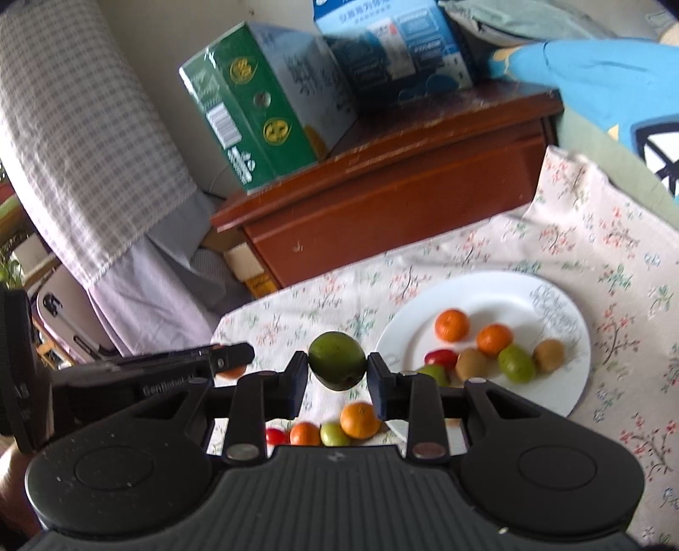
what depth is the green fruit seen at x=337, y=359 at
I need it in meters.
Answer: The green fruit seen at x=337, y=359 sits about 0.139 m away.
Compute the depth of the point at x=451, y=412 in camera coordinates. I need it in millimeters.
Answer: About 86 mm.
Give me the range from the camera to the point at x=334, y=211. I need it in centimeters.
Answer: The camera is 40.4 cm from the point at x=334, y=211.
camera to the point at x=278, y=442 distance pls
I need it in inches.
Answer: 10.9 in or so.
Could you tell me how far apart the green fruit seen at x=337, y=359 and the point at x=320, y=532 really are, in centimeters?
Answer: Around 10.2 cm.
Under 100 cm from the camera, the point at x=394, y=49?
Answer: yes
